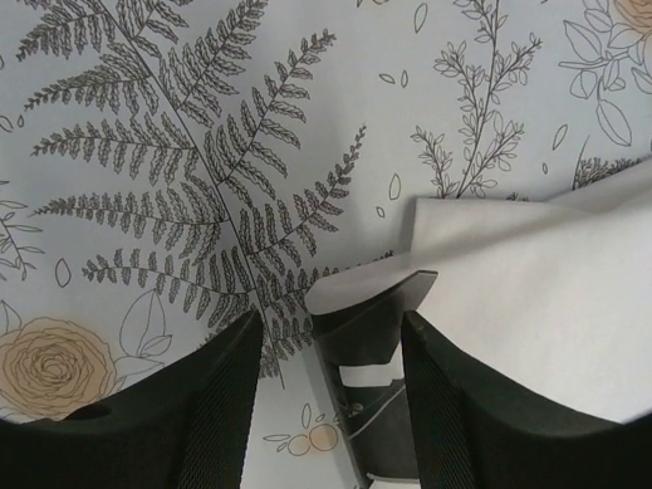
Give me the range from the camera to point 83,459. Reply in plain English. The depth of point 83,459 is 46 millimetres.
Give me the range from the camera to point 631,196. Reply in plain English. The depth of point 631,196 is 160 millimetres.
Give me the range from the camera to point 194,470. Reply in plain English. The depth of point 194,470 is 78 millimetres.
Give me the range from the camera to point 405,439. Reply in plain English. The depth of point 405,439 is 166 millimetres.
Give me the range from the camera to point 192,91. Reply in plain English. The depth of point 192,91 is 145 millimetres.
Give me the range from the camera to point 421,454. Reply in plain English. The depth of point 421,454 is 110 millimetres.
